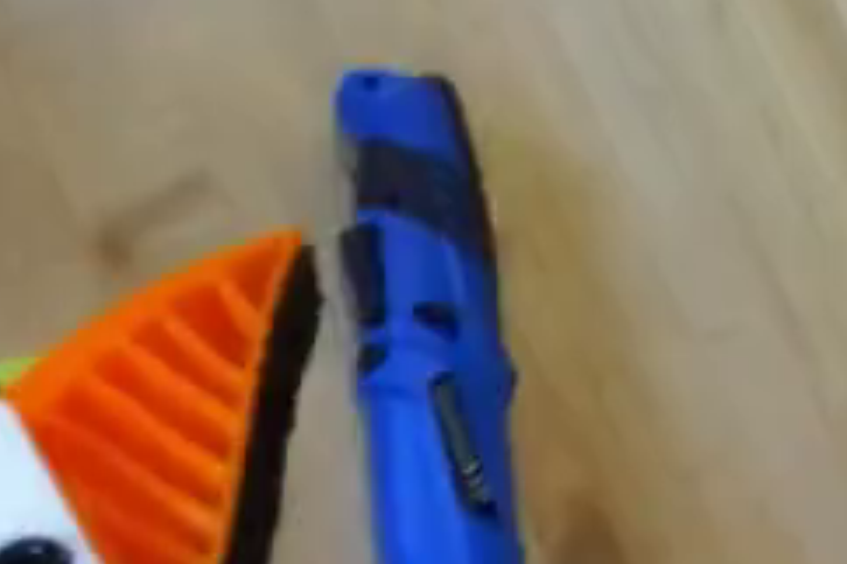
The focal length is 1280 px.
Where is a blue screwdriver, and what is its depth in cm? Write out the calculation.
Position in the image: (435, 380)
Edge pixels: (362, 404), (511, 387)
Span in pixels = √((511 - 362)² + (404 - 387)²) = 150 px
True span ≈ 4.9 cm
Distance = focal length × true span / span in pixels = 1280 × 4.9 / 150 = 41.8 cm
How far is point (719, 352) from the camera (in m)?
0.499
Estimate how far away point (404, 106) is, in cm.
43.6
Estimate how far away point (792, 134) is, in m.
0.534
